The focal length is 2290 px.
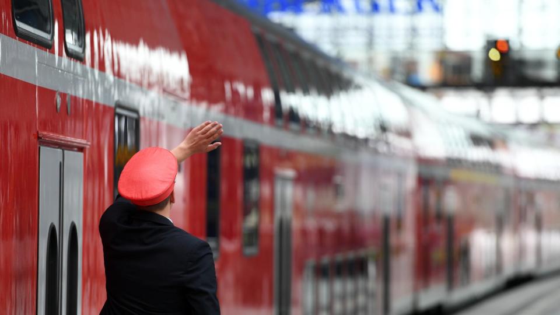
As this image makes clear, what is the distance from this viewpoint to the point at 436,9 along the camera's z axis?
5353 centimetres

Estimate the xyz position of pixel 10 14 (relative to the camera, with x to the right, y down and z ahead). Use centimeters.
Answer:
(-94, -50, 799)

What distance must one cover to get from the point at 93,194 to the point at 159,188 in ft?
8.63

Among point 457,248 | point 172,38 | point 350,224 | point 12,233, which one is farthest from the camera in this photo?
point 457,248

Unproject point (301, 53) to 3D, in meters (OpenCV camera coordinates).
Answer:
(0.20, -0.97, 21.52)

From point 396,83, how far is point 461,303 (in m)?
6.53

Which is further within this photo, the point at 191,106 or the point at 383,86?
the point at 383,86

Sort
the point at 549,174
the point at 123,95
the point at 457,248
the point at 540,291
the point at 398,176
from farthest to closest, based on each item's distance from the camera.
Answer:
1. the point at 549,174
2. the point at 540,291
3. the point at 457,248
4. the point at 398,176
5. the point at 123,95

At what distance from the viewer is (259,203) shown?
687 inches

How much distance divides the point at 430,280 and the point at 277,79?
1569cm

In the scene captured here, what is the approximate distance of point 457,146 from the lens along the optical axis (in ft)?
130

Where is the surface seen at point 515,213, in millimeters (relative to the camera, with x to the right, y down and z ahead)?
(5380, 1284, 52250)

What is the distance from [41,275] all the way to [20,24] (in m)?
0.98

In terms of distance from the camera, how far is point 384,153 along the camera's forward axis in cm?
2792

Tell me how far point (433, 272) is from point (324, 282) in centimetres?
1284

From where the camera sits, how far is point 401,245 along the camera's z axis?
30125 millimetres

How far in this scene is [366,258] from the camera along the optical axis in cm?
2600

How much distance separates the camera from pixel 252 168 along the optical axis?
17016mm

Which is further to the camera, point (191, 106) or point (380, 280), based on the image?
point (380, 280)

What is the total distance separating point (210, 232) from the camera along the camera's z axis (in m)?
14.7

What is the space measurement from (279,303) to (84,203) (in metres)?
9.22

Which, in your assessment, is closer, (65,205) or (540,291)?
(65,205)

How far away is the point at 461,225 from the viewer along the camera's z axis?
39.8 metres
